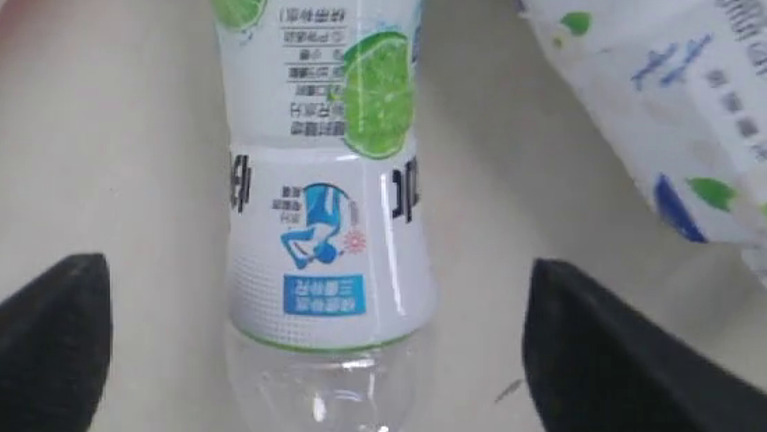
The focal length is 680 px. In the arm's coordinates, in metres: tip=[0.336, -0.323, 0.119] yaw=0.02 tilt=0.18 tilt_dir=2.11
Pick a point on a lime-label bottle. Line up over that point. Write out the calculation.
Lime-label bottle: pixel (322, 170)
Spot straight below the gripper: (347, 187)
Error right in the image ≈ -0.007 m
Error up in the image ≈ 0.004 m
Image right, in the arm's axes = (cos(yaw), sin(yaw)) = (cos(0.02), sin(0.02)) = (1.000, 0.020)
Image up, in the arm's axes = (-sin(yaw), cos(yaw)) = (-0.020, 1.000)
Move = error right × image right + error up × image up = -0.007 × (1.000, 0.020) + 0.004 × (-0.020, 1.000) = (-0.007, 0.004) m
Goal = tip + move = (0.336, -0.323) + (-0.007, 0.004) = (0.329, -0.319) m
Distance to move = √((-0.007)² + 0.004²) = 0.008 m
Already lined up (within 0.02 m)? 0.008 < 0.02, so yes
